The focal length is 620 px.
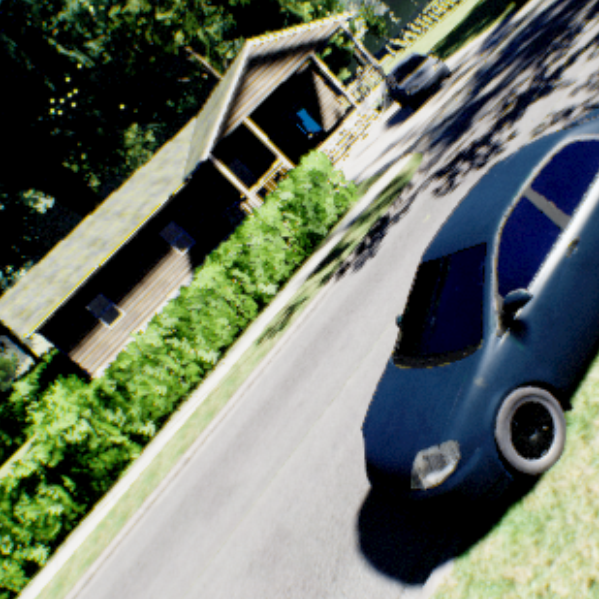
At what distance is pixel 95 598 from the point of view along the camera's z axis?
11.4 meters

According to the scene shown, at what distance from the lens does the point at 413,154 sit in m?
18.1

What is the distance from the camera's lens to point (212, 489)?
10906mm

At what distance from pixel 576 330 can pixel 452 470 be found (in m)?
1.65

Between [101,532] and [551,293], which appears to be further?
[101,532]

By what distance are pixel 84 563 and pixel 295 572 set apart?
775 centimetres

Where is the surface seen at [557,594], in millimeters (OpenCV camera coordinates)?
(1777, 2022, 4079)

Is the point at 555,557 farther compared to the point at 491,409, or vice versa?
the point at 491,409

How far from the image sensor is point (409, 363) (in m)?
5.95

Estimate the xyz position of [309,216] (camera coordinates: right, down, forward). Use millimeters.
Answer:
(383, -2517, 18843)

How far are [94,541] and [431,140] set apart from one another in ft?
44.0

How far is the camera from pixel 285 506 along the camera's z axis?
27.3ft

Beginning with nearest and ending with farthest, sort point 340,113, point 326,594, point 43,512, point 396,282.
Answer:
point 326,594 → point 396,282 → point 43,512 → point 340,113

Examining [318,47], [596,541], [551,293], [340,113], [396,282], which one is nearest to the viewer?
[596,541]

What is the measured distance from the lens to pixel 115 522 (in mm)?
13538

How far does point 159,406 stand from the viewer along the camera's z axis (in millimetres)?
16693

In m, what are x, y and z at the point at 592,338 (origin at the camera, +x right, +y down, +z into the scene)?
(2.61, 0.35, 5.24)

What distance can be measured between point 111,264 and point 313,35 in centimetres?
1486

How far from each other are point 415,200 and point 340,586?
401 inches

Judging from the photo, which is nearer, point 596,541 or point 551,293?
point 596,541

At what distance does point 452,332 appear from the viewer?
17.8ft

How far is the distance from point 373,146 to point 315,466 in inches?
770

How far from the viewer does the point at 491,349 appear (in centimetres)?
494
